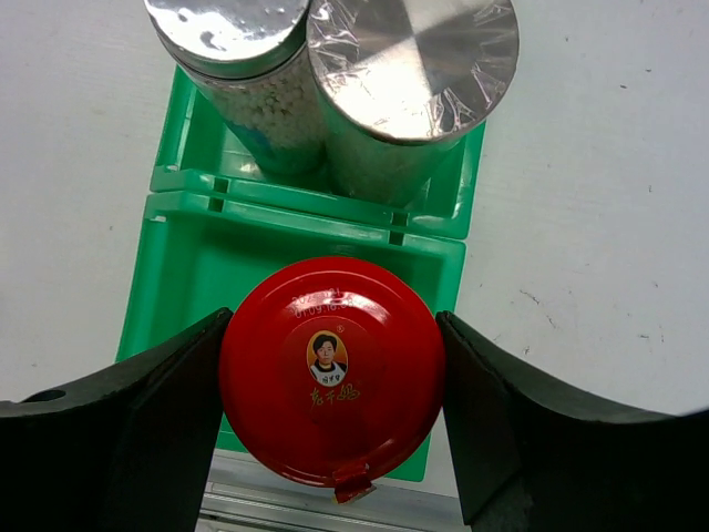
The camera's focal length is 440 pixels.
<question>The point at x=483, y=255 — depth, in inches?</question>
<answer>about 11.6 in</answer>
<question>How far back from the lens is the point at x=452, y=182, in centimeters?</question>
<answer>about 22.2 cm</answer>
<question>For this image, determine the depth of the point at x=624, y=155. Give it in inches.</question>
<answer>about 11.8 in</answer>
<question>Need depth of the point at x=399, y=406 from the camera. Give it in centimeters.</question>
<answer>about 11.8 cm</answer>
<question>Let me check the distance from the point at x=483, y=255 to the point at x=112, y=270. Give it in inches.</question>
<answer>about 9.7 in</answer>
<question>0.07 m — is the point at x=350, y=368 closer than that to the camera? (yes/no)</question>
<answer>no</answer>
